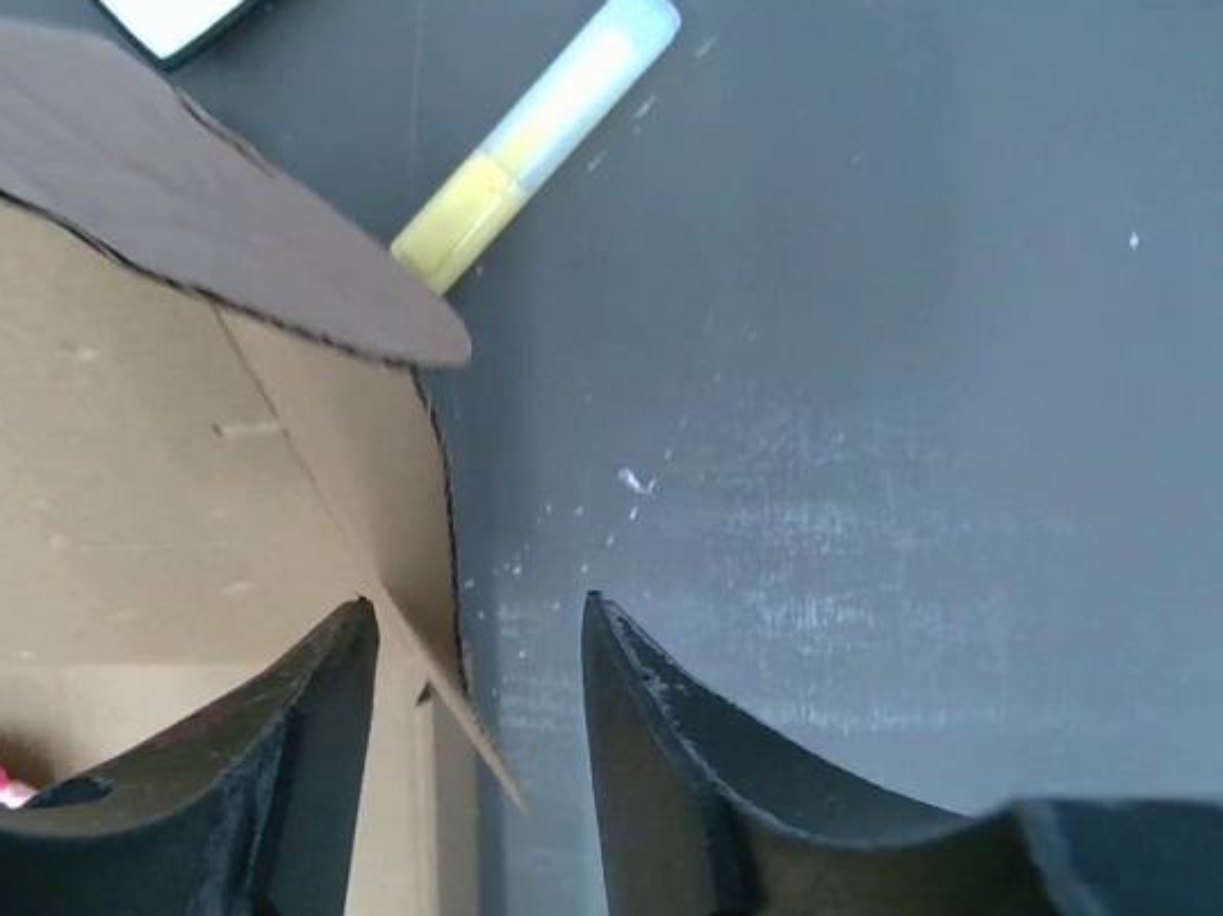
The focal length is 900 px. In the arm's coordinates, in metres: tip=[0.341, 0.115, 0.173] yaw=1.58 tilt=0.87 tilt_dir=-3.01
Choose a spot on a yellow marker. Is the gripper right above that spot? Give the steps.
Yellow marker: pixel (634, 26)
Where the gripper would land: (551, 551)
Gap right in the image ~ 0.028 m
Gap up in the image ~ 0.167 m
Image right, in the arm's axes = (cos(yaw), sin(yaw)) = (cos(1.58), sin(1.58)) = (-0.009, 1.000)
Image up, in the arm's axes = (-sin(yaw), cos(yaw)) = (-1.000, -0.009)
Move = gap right * image right + gap up * image up = 0.028 * (-0.009, 1.000) + 0.167 * (-1.000, -0.009) = (-0.167, 0.026) m
New position = tip + move = (0.341, 0.115) + (-0.167, 0.026) = (0.174, 0.141) m
Length of the move = sqrt((-0.167)**2 + 0.026**2) = 0.169 m
Lined up (within 0.02 m)? 0.169 >= 0.02, so no
